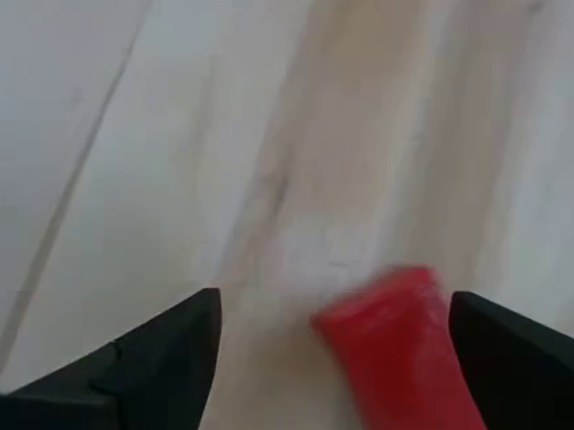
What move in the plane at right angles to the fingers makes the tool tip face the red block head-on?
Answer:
Right by 1.5 centimeters, down by 1.5 centimeters.
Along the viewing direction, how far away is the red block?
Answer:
~12.8 centimeters.
